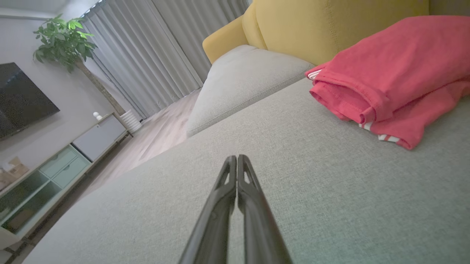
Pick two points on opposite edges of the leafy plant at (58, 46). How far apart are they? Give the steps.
True span ≈ 74.1 cm
Edge pixels: (38, 60), (82, 30)
Span in the image = √((82 − 38)² + (60 − 30)²) = 53 px
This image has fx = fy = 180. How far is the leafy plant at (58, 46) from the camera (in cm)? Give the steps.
Distance = focal length × true span / span in the image = 180 × 74.1 / 53 = 251.7 cm
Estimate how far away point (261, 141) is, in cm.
28.8
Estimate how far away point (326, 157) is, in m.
0.207
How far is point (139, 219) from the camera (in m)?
0.283
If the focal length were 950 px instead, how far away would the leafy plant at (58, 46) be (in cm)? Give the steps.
Distance = focal length × true span / span in the image = 950 × 74.1 / 53 = 1328.2 cm
